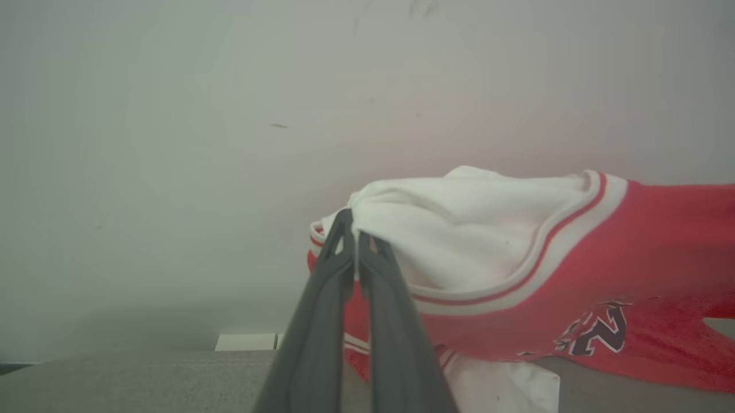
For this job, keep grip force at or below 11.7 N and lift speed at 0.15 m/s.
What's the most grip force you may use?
11.7 N

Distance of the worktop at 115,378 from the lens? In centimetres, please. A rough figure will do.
About 22 cm from the camera.

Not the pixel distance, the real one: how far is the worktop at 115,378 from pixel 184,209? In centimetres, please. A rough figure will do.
Around 16 cm.

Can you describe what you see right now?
My dark gripper fingers are pinching white fabric of a red and white garment with dark lettering, above a grey surface and in front of a pale, marked wall.

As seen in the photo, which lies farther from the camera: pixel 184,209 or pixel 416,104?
Pixel 184,209 is deeper.

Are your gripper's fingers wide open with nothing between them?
No.

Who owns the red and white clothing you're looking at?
I can't tell from the photo.

